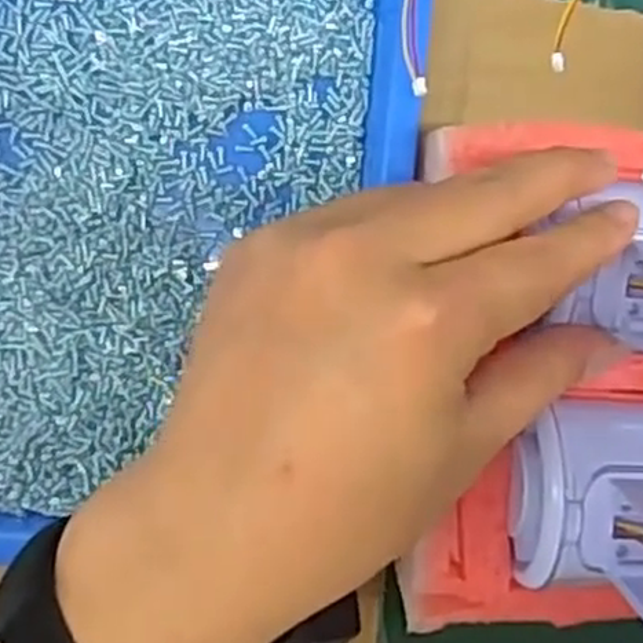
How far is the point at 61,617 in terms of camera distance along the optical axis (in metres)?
0.245

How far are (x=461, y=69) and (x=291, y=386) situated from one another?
162 mm

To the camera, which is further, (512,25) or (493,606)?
(512,25)

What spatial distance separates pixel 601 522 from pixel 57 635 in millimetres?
145

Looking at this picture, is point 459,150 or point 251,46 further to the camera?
point 251,46

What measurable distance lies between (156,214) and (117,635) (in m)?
0.139

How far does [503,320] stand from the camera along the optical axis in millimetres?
223

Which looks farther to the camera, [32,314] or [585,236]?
[32,314]

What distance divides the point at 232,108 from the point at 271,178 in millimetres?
27

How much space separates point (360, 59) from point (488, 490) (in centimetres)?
14.7

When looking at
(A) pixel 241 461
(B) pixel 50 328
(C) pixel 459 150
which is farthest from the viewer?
(B) pixel 50 328

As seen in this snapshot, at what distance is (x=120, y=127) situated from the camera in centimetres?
32.1

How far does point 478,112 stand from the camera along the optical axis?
0.332 metres

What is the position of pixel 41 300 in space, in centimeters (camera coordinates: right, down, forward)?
(-9.1, -0.8, 31.8)

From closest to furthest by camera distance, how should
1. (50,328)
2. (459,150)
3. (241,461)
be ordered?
(241,461) → (459,150) → (50,328)

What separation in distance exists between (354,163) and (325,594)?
0.148 meters

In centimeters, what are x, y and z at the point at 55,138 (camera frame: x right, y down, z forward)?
(-8.9, -6.2, 32.0)

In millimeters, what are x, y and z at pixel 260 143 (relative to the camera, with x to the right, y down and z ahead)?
(-21, -61, 326)

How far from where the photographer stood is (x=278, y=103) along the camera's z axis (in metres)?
0.324

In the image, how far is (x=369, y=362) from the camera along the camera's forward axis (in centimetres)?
21.2

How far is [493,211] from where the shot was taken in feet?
0.795

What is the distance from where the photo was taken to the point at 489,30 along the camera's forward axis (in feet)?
1.084

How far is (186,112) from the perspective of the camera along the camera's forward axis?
0.322 m
